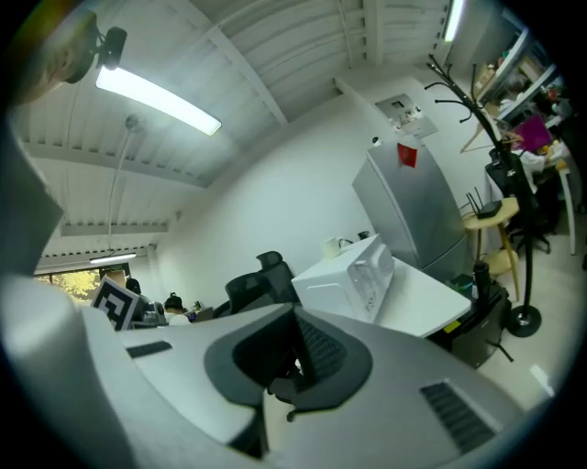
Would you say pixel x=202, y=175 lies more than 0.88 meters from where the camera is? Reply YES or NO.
YES.
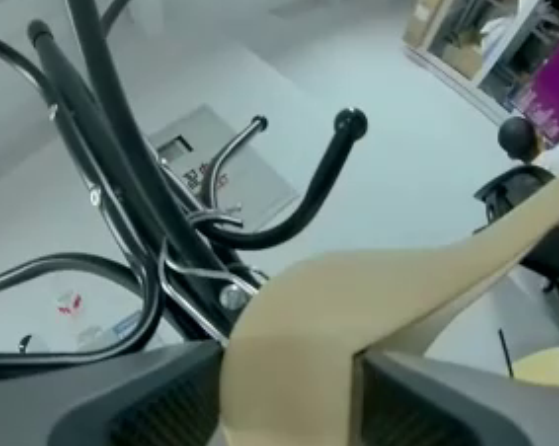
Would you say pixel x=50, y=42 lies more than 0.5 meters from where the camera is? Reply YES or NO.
NO.
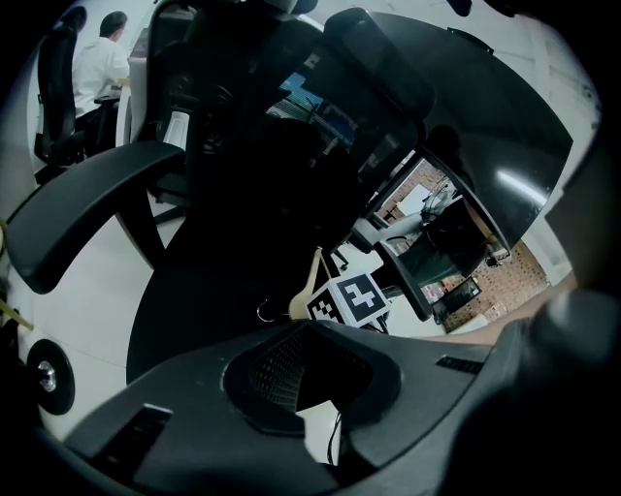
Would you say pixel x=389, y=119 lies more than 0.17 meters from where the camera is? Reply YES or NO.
YES.
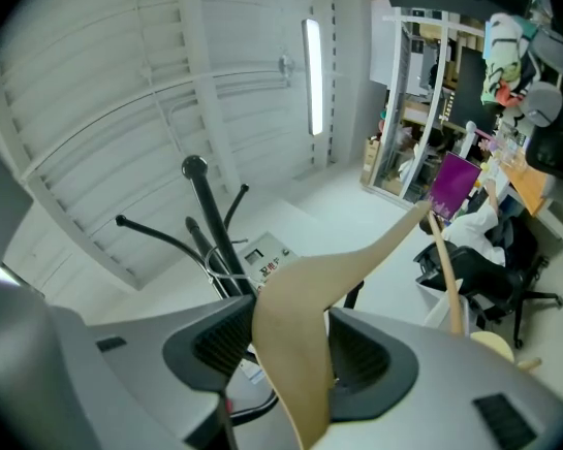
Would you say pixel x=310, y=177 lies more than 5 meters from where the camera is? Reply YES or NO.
NO.
